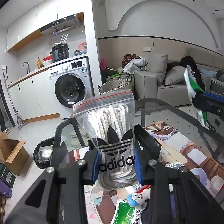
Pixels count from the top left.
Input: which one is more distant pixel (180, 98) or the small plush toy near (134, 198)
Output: Pixel (180, 98).
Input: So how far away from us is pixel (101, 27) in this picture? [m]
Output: About 1.458m.
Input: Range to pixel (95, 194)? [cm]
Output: About 20.8cm.
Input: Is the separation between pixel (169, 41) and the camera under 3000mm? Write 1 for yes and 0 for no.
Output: 1
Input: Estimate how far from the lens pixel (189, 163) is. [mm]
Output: About 228mm.
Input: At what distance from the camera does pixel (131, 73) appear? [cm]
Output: About 157.2cm.
